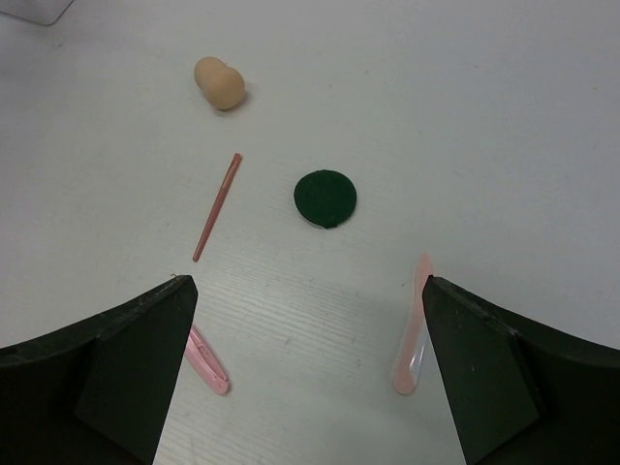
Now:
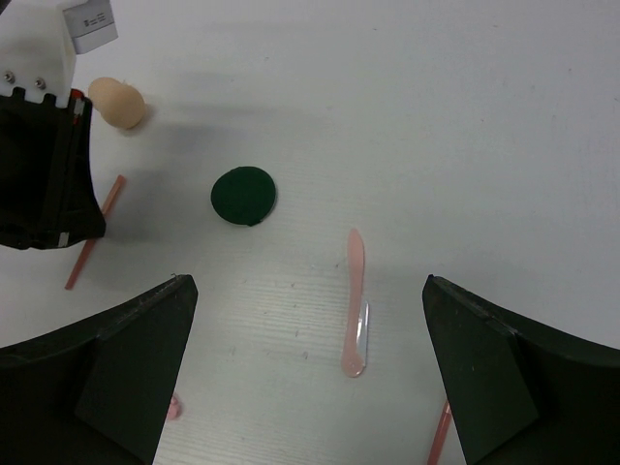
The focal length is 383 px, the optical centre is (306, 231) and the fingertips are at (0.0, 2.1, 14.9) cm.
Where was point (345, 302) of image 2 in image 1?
[405, 321]
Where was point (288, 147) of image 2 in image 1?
[373, 160]
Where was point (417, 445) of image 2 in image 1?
out of view
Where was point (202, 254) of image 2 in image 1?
[278, 247]
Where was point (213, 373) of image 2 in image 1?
[267, 360]
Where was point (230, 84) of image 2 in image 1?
[327, 88]
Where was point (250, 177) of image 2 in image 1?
[334, 181]
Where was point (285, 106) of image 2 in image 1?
[377, 120]
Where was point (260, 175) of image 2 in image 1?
[343, 181]
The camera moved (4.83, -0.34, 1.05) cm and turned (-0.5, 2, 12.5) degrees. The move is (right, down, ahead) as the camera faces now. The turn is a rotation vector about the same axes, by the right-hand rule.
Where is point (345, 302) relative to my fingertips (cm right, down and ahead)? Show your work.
Match in image 1: (405, 321)
Lens distortion: small
Corrected for the turn = (405, 321) rotated by (0.5, -2, -12.5) degrees = (407, 295)
Parallax in x = 407 - 345 = 62 px
Pixels from centre = 407 - 306 = 101 px
Depth = (focal length * move right - pixels from centre * move ahead) / parallax = (383 * 4.83 - 101 * 1.05) / 62 = (1849.89 - 106.05) / 62 = 1743.84 / 62 = 28.1 cm
Right of the camera = (x - centre x) * depth / focal length = (345 - 306) * 28.1 / 383 = 2.9 cm
Down from the camera = (y - centre y) * depth / focal length = (302 - 231) * 28.1 / 383 = 5.2 cm
Offset = (right, down, depth) - fingertips = (2.9, 5.2, 28.1) - (0.0, 2.1, 14.9) = (2.9, 3.1, 13.2) cm
If I closed now, would that point be between the fingertips? no
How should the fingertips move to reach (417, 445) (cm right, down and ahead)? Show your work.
Match in image 1: out of view, so can't triangulate
Depth by eye ~ 23.9 cm
Right of the camera ~ 7.0 cm
Down from the camera ~ 13.6 cm
Offset = (right, down, depth) - fingertips = (7.0, 13.6, 23.9) - (0.0, 2.1, 14.9) = (7.0, 11.5, 9.0) cm
If I closed now, would that point be between the fingertips? no
